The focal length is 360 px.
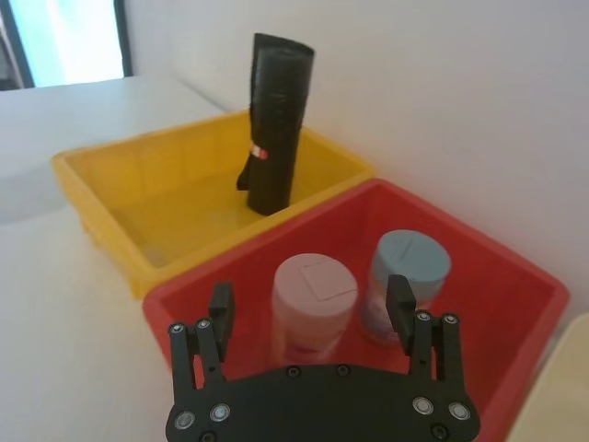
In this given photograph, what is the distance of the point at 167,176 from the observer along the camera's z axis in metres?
0.367

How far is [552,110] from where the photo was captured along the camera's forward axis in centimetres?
25.4

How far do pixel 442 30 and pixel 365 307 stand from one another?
0.228 m

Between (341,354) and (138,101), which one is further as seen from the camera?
(138,101)

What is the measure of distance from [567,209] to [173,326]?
28.7 centimetres

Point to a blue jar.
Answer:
[399,271]

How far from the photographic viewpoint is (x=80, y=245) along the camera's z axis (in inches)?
12.46

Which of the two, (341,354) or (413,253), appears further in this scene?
(341,354)

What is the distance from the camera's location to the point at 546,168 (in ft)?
0.887

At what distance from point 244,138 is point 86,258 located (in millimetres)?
199

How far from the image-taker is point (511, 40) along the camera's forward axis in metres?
0.258

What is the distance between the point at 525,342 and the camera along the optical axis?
21.3 centimetres

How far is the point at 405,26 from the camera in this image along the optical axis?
1.018ft

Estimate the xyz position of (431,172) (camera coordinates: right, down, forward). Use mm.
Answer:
(128, -46, 342)

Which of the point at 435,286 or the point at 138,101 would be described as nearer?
the point at 435,286

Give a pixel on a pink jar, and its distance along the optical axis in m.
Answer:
(313, 295), 0.196 m

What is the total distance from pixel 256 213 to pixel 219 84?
0.286 m

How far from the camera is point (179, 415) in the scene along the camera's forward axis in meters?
0.102

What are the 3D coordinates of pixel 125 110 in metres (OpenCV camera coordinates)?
(-0.243, -0.158, 0.512)
